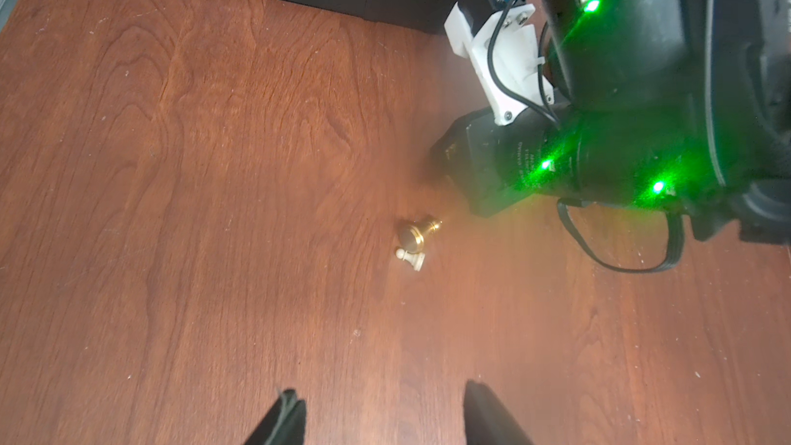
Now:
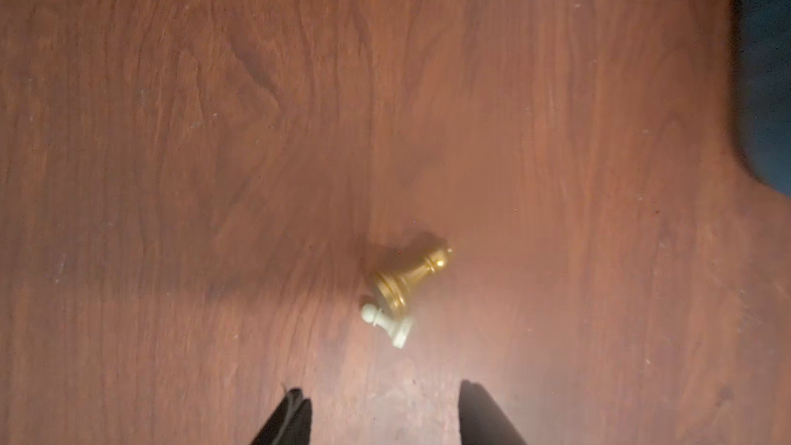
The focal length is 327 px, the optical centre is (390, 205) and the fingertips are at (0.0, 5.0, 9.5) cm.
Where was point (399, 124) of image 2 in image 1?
[411, 160]
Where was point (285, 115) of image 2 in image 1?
[354, 153]
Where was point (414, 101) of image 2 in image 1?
[417, 151]
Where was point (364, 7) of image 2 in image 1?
[391, 108]
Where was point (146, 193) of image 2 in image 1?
[281, 186]
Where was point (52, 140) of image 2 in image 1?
[232, 156]
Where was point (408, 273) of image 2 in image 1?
[422, 228]
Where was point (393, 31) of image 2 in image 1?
[404, 119]
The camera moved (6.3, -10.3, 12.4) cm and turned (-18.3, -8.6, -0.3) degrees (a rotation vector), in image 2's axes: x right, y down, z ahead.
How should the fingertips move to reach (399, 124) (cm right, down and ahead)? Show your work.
Same point in image 1: (411, 160)
Lens distortion: small
Without the rotation = (411, 160) rotated by (18.3, 8.6, 0.3) degrees = (467, 42)
Shift in y = 42 − 124 = -82 px
Pixels from centre = 42 − 205 = -163 px
Depth = (focal length × move down − pixels from centre × move ahead) ÷ shift = (327 × (-10.3) − (-163) × 12.4) ÷ (-82) = (-3368.1 − (-2021.2)) ÷ (-82) = -1346.9 ÷ (-82) = 16.4 cm
Right of the camera ≈ 0.5 cm
Down from the camera ≈ -3.8 cm
From the fingertips = (right, down, depth) − fingertips = (0.5, -3.8, 16.4) − (0.0, 5.0, 9.5) = (0.5, -8.8, 6.9) cm
If I closed now, would that point be between the fingertips? no
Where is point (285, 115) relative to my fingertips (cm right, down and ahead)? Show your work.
Same point in image 1: (354, 153)
Lens distortion: small
Without the rotation = (354, 153) rotated by (18.3, 8.6, 0.3) degrees = (403, 36)
Shift in x = 403 − 285 = 118 px
Pixels from centre = 403 − 390 = 13 px
Depth = (focal length × move right − pixels from centre × move ahead) ÷ shift = (327 × 6.3 − 13 × 12.4) ÷ 118 = (2060.1 − 161.2) ÷ 118 = 1898.9 ÷ 118 = 16.1 cm
Right of the camera ≈ -5.1 cm
Down from the camera ≈ -4.1 cm
From the fingertips = (right, down, depth) − fingertips = (-5.1, -4.1, 16.1) − (0.0, 5.0, 9.5) = (-5.1, -9.1, 6.6) cm
If I closed now, would that point be between the fingertips? no
